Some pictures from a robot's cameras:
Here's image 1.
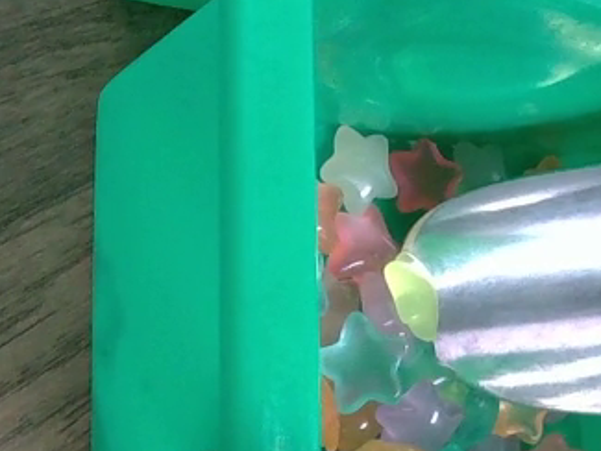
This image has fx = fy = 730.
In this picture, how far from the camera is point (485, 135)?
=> 19.5 cm
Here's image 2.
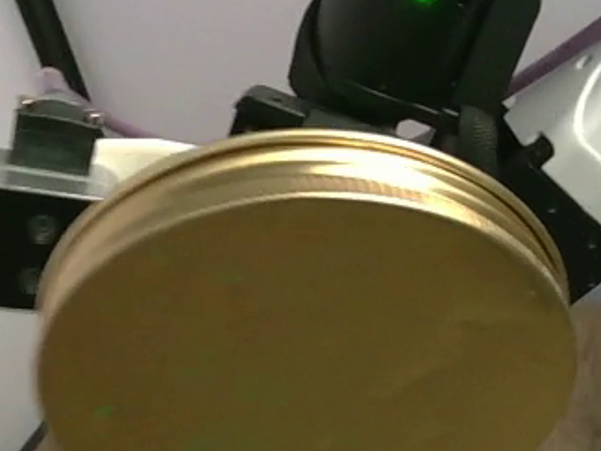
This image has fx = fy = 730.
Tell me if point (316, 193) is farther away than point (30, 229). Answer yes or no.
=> no
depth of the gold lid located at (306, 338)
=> 10.8 cm
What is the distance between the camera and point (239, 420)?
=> 11.7 cm
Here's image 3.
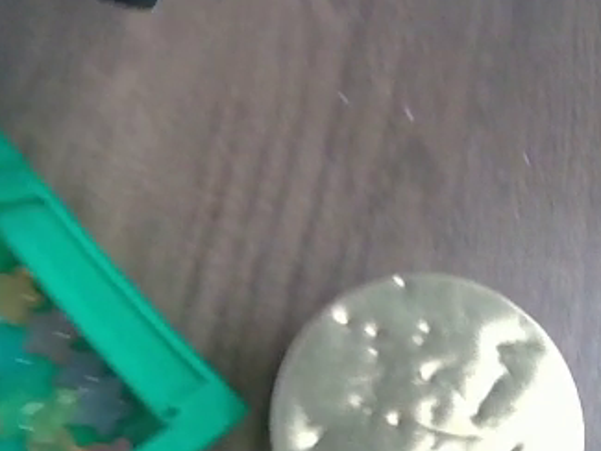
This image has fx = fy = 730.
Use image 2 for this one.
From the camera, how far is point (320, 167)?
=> 10.1 cm
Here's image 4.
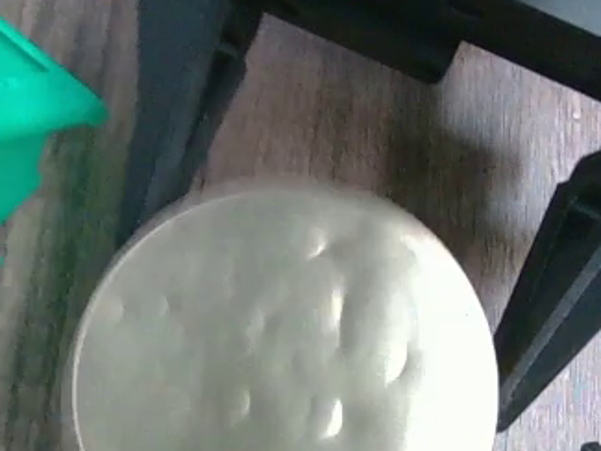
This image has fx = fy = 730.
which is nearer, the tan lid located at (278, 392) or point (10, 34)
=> the tan lid located at (278, 392)
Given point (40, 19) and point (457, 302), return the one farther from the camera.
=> point (40, 19)
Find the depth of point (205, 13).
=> 14.2 cm
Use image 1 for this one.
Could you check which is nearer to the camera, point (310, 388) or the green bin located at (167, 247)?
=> point (310, 388)
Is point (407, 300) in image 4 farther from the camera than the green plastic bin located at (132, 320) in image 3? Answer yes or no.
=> no
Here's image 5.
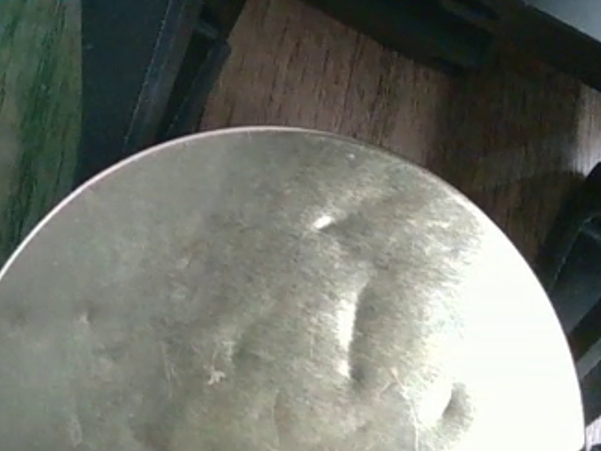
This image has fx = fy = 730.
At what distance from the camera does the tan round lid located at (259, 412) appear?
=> 9.1 cm
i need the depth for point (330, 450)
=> 9.0 cm
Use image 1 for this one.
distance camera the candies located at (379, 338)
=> 16.7 cm
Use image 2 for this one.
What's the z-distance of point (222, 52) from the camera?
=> 74.9 cm
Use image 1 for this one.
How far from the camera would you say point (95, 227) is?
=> 14.2 cm
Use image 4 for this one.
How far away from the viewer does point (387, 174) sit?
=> 22.3 cm
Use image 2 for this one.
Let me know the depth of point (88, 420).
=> 11.2 cm
